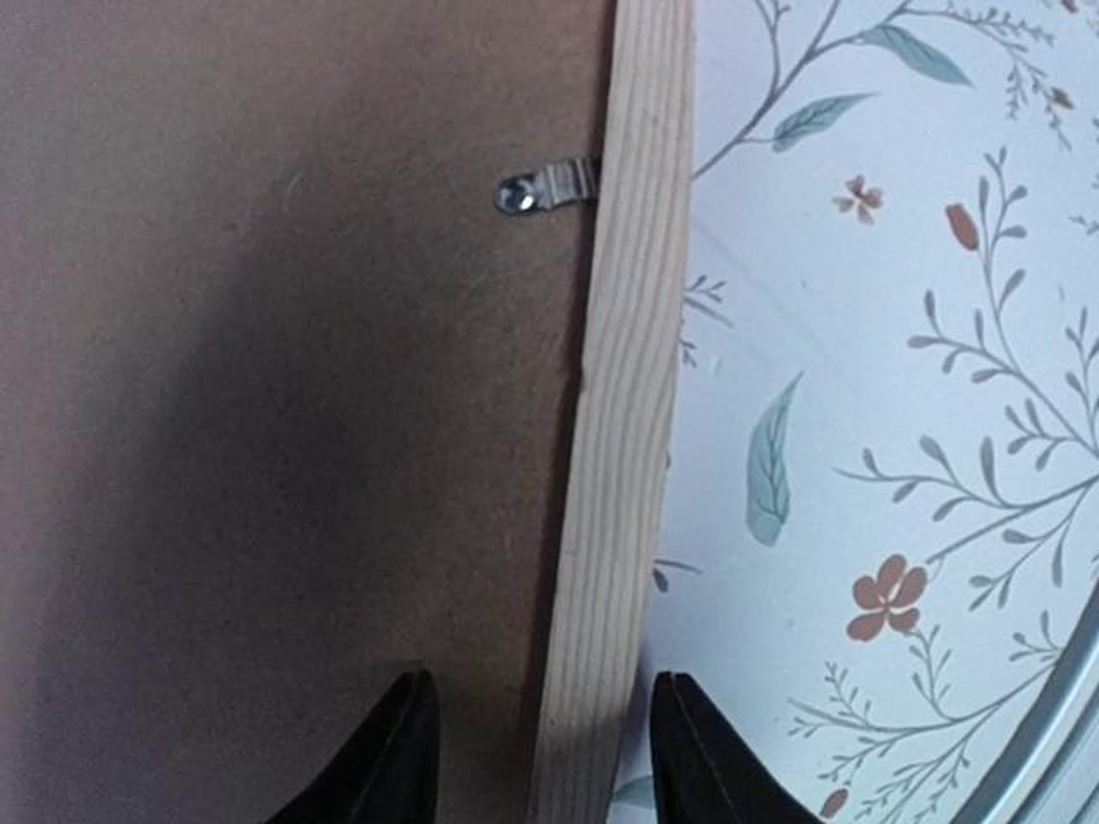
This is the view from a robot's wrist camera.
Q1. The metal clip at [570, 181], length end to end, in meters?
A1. 0.020 m.

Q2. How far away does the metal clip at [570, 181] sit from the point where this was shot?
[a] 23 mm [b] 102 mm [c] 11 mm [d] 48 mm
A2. [b] 102 mm

